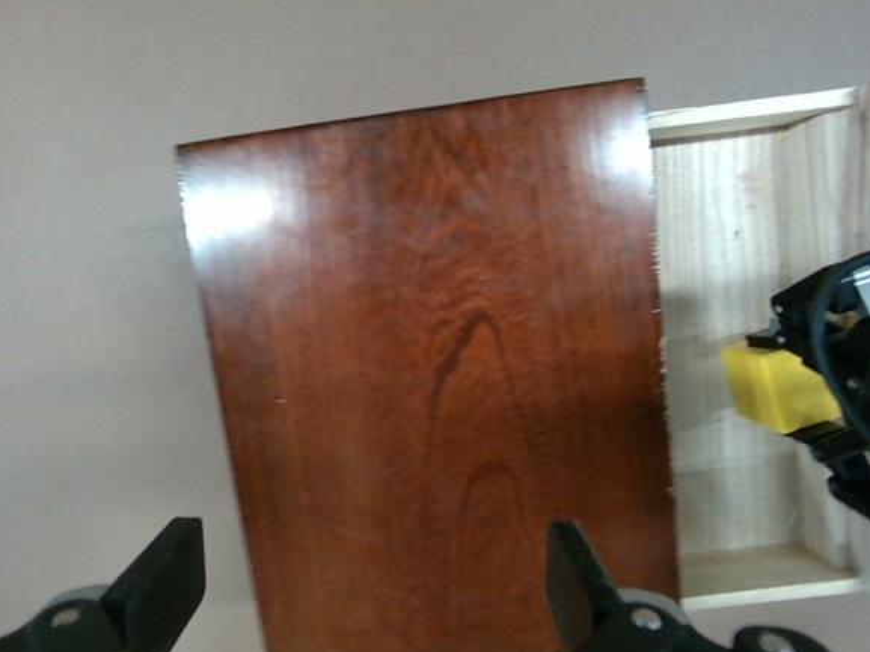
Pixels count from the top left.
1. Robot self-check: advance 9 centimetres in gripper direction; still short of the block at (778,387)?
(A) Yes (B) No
(A)
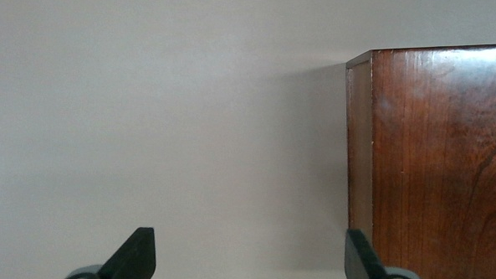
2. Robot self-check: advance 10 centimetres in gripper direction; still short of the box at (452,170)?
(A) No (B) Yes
(B)
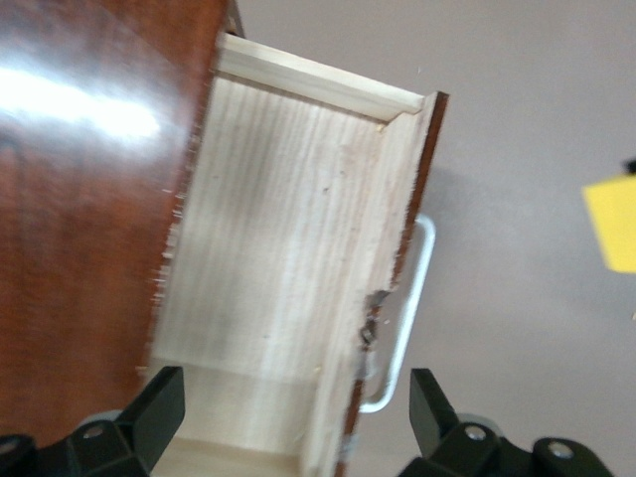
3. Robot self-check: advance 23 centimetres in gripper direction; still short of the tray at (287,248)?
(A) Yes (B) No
(B)
